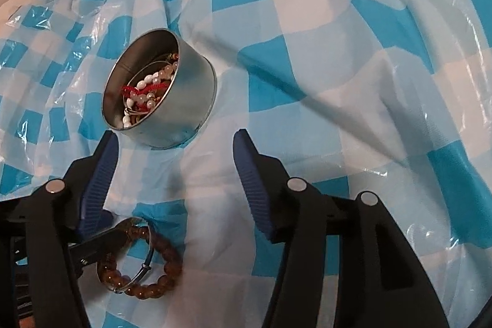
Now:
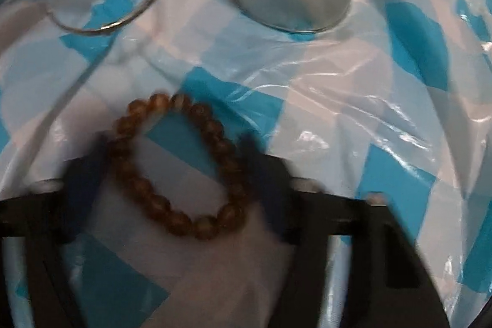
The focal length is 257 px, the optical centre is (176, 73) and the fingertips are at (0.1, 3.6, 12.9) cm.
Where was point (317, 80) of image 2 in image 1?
[201, 171]
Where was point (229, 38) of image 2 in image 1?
[149, 173]
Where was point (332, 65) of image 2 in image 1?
[203, 156]
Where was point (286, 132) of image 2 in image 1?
[196, 218]
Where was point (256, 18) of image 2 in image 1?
[160, 148]
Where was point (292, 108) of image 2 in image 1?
[195, 200]
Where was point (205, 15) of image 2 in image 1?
[133, 164]
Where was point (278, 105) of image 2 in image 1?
[184, 203]
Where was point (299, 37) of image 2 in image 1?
[186, 143]
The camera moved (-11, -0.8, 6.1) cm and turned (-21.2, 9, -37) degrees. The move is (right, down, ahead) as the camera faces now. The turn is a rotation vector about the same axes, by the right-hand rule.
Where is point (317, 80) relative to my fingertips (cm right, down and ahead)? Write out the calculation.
In image 1: (201, 171)
Lens distortion: too large to triangulate
Depth ≈ 12.1 cm
Right of the camera ≈ 7.5 cm
Down from the camera ≈ 0.4 cm
Offset = (right, down, depth) − fingertips = (7.5, 0.4, 12.1) − (0.1, 3.6, 12.9) = (7.4, -3.2, -0.8) cm
If I closed now, would that point be between the fingertips? no
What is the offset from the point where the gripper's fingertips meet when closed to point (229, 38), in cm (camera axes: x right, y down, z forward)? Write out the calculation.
In image 1: (149, 173)
Lens distortion: small
Without the rotation = (149, 173) rotated by (21.2, -9, 37) degrees = (87, 33)
Shift in x = 87 − 229 = -142 px
Pixels from centre = 87 − 176 = -89 px
Depth = (focal length × move right − pixels from centre × move ahead) / shift = (257 × (-11) − (-89) × 6.1) / (-142) = (-2827 − (-542.9)) / (-142) = -2284.1 / (-142) = 16.1 cm
Right of the camera = (x − centre x) × depth / focal length = (229 − 176) × 16.1 / 257 = 3.3 cm
Down from the camera = (y − centre y) × depth / focal length = (38 − 73) × 16.1 / 257 = -2.2 cm
Offset = (right, down, depth) − fingertips = (3.3, -2.2, 16.1) − (0.1, 3.6, 12.9) = (3.2, -5.8, 3.2) cm
If I closed now, would that point be between the fingertips? no
